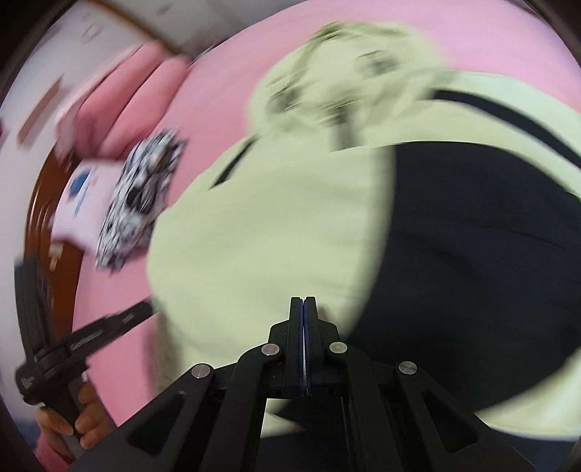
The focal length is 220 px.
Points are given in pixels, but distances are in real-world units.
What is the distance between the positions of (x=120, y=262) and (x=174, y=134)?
1.219 ft

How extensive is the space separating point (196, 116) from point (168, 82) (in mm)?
820

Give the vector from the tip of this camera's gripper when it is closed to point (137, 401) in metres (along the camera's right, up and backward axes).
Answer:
(-0.353, -0.309, -0.176)

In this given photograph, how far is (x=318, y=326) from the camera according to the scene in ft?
0.310

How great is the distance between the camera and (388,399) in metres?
0.062

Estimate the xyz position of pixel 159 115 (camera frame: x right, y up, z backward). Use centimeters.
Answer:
(-72.7, 69.6, -86.8)

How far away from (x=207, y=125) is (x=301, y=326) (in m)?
0.539

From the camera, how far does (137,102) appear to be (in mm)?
775

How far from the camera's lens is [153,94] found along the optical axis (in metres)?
0.824

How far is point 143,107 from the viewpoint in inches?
31.43

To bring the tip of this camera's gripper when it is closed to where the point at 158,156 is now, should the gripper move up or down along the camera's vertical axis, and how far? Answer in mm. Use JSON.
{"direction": "up", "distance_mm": 257}

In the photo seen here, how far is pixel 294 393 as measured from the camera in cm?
6.6

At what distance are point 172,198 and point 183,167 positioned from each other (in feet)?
0.267

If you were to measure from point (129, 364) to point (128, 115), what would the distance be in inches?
45.52

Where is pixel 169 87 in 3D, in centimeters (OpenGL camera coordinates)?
(-73.0, 91.2, -88.2)

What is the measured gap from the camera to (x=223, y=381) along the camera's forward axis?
0.065 metres

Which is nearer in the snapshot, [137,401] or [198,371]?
[198,371]

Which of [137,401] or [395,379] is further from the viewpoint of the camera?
[137,401]

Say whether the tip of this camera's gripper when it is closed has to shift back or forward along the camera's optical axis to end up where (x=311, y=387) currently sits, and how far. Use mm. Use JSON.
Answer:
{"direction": "back", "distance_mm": 64}

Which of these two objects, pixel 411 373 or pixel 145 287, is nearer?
pixel 411 373

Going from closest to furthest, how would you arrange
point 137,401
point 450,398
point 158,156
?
point 450,398 → point 137,401 → point 158,156

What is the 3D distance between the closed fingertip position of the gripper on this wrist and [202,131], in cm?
51.4

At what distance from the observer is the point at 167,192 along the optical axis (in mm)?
443

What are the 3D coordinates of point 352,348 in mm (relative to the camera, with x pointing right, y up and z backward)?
(22, -40, -78)

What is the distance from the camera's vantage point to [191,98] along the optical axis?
64.8cm

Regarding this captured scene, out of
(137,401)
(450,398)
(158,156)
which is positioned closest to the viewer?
(450,398)

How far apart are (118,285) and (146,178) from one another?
11.72 inches
